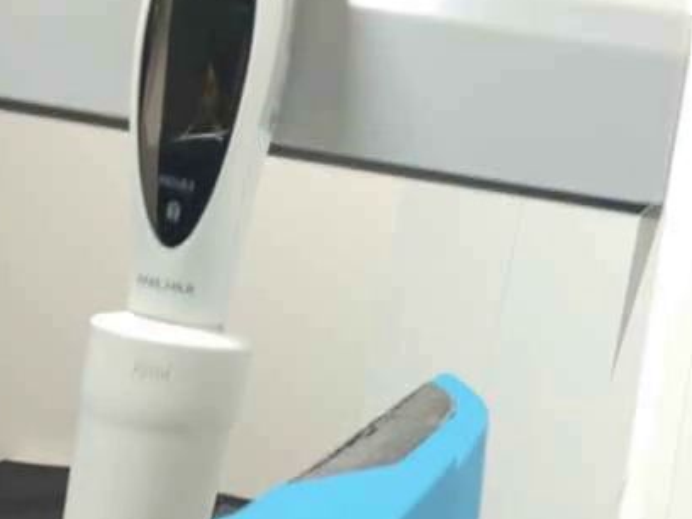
the spot at pixel (626, 479) depth ... 16.9 cm
the spot at pixel (80, 318) depth from viewpoint ... 107.4 cm
the spot at pixel (431, 216) z-depth ... 43.4 cm
depth to the spot at pixel (233, 68) ... 17.5 cm
farther target (the spot at pixel (653, 345), the spot at pixel (355, 350)) ... The spot at pixel (355, 350)
